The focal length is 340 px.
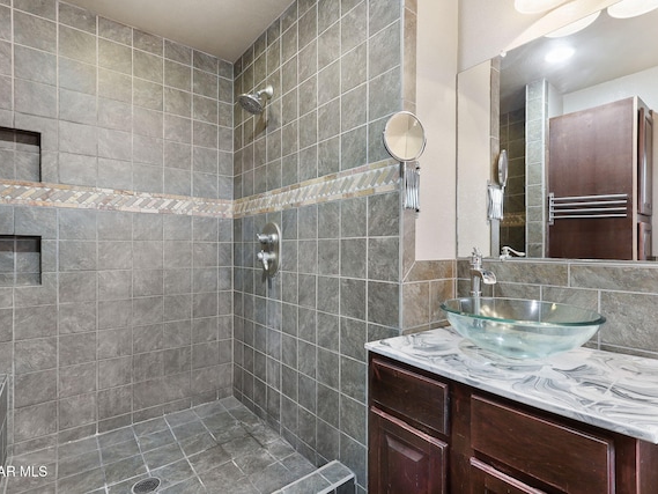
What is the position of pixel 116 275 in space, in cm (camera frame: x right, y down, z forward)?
(-144, 20, 233)

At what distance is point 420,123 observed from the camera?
4.59 ft

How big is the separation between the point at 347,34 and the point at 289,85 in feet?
1.80

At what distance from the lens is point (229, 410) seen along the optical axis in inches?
100

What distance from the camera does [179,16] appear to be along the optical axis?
2226 mm

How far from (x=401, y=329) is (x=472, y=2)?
1558mm

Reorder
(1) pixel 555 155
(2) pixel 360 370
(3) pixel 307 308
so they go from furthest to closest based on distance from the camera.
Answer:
(3) pixel 307 308, (2) pixel 360 370, (1) pixel 555 155

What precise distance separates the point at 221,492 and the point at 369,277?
129 cm

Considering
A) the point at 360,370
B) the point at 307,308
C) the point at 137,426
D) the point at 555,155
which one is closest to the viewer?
the point at 555,155

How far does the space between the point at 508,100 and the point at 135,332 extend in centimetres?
263

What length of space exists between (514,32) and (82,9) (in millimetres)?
2573

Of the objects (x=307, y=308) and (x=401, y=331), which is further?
(x=307, y=308)

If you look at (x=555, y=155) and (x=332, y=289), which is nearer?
(x=555, y=155)

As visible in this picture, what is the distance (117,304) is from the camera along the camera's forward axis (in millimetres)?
2330

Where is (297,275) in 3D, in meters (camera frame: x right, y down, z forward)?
(-0.18, 0.17, 2.03)

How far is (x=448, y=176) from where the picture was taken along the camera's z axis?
159cm

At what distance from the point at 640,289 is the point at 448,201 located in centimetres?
77

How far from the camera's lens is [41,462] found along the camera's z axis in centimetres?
193

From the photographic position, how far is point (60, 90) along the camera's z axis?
215 centimetres

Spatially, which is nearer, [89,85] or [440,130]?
[440,130]

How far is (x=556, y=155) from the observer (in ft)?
4.37

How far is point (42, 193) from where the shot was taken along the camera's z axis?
210 centimetres

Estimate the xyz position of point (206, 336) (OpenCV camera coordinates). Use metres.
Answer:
(-0.96, 0.70, 2.67)
